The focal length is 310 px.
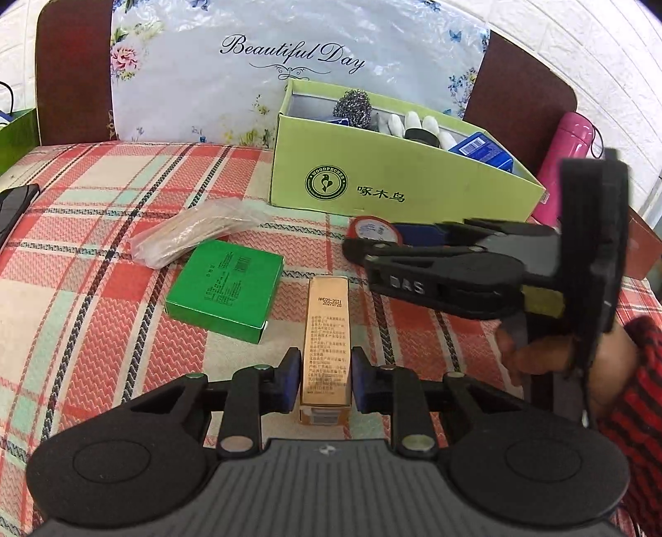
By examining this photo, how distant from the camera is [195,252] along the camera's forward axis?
0.629ft

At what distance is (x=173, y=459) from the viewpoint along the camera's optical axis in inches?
1.97

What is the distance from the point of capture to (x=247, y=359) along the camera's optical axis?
0.171 meters

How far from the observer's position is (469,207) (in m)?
0.282

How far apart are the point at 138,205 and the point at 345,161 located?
7.47 inches

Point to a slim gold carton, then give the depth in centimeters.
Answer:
(326, 343), 13.5 centimeters

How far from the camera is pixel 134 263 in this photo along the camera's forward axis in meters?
0.197

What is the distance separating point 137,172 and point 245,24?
0.214 meters

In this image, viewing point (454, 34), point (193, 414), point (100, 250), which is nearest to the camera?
point (193, 414)

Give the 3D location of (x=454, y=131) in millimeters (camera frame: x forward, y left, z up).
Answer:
(367, -177, 207)

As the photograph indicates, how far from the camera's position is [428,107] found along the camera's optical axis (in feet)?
1.150

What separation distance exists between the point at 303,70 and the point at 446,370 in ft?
1.169

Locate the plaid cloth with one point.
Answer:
(95, 231)

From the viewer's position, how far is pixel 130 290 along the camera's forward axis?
18.1cm

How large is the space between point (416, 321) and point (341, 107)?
0.240 meters

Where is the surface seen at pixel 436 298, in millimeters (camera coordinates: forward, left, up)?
(144, -53, -9)

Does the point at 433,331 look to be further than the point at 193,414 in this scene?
Yes

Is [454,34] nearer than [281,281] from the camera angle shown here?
No

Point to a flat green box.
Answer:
(226, 289)

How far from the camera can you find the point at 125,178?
264mm
